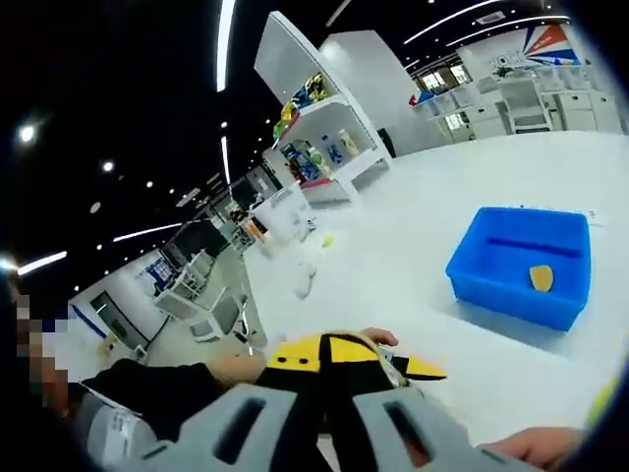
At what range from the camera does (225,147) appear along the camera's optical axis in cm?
432.2

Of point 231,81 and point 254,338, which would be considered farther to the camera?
point 231,81

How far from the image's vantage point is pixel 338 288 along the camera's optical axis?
51.9 centimetres

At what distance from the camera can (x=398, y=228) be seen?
0.58 m

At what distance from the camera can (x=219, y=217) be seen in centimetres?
601.8

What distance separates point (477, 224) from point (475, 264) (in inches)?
2.77

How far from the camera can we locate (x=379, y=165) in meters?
1.35

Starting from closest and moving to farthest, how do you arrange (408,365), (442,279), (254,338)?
(408,365), (442,279), (254,338)

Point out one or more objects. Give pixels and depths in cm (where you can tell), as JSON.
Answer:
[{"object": "blue box", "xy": [521, 265]}, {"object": "table", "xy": [413, 236], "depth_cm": 50.4}]

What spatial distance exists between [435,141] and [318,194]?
210.2 centimetres

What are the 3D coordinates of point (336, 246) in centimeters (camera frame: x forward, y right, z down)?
(72.7, 3.9, 3.5)

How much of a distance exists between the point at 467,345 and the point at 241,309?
1.53 meters

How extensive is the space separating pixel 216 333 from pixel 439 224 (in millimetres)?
1484

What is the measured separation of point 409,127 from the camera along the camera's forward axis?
2.39 m

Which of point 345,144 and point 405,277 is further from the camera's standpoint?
point 345,144

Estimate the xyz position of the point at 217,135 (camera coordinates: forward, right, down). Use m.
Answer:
(3.708, -2.368, -2.224)

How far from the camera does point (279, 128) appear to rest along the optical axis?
130.2 cm

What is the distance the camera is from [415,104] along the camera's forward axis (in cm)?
207.9
